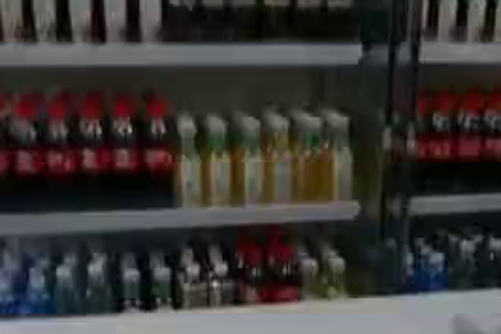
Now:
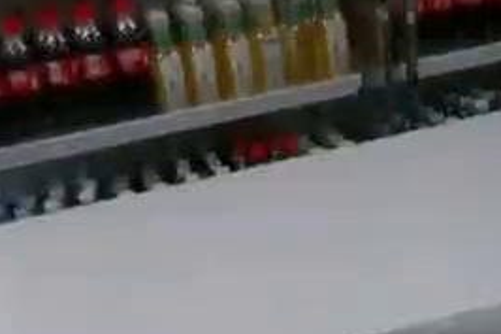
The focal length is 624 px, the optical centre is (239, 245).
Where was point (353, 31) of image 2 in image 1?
[357, 164]
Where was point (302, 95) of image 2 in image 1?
[304, 212]
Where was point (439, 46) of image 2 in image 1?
[434, 189]
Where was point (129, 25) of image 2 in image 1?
[160, 128]
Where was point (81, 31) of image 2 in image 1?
[118, 126]
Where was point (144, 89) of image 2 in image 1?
[164, 184]
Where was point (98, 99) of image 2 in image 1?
[123, 185]
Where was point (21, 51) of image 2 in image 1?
[62, 136]
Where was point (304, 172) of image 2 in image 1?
[259, 323]
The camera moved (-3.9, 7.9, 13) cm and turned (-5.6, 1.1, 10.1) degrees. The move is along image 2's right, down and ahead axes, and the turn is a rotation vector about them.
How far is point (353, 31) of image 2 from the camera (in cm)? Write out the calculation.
Same point in image 1: (357, 164)
Lens distortion: small
Corrected for the turn = (357, 164) rotated by (5.6, -1.1, -10.1) degrees = (325, 83)
Disparity in y = 83 - 31 = 52 px
Pixels from centre = 83 - 245 = -162 px
Depth = (focal length × move down - pixels from centre × move ahead) / disparity = (624 × 7.9 - (-162) × 13) / 52 = (4929.6 - (-2106)) / 52 = 7035.6 / 52 = 135.3 cm
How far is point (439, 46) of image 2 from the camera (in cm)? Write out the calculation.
Same point in image 1: (434, 189)
Lens distortion: small
Corrected for the turn = (434, 189) rotated by (5.6, -1.1, -10.1) degrees = (406, 95)
Disparity in y = 95 - 46 = 49 px
Pixels from centre = 95 - 245 = -150 px
Depth = (focal length × move down - pixels from centre × move ahead) / disparity = (624 × 7.9 - (-150) × 13) / 49 = (4929.6 - (-1950)) / 49 = 6879.6 / 49 = 140.4 cm
